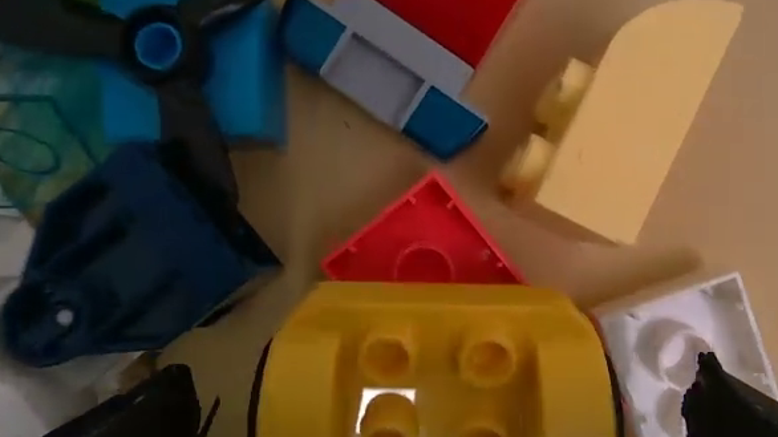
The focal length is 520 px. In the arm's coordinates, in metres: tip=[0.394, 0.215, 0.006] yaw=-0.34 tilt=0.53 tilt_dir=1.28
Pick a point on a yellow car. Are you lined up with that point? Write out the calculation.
Yellow car: pixel (432, 330)
Going straight down, the gripper lands at: (438, 396)
Error right in the image ≈ -0.002 m
Error up in the image ≈ 0.013 m
Image right, in the arm's axes = (cos(yaw), sin(yaw)) = (cos(-0.34), sin(-0.34)) = (0.943, -0.333)
Image up, in the arm's axes = (-sin(yaw), cos(yaw)) = (0.333, 0.943)
Move = error right × image right + error up × image up = -0.002 × (0.943, -0.333) + 0.013 × (0.333, 0.943) = (0.002, 0.013) m
New position = tip + move = (0.394, 0.215) + (0.002, 0.013) = (0.396, 0.228) m
Distance to move = √(0.002² + 0.013²) = 0.013 m
Lined up (within 0.02 m)? 0.013 < 0.02, so yes
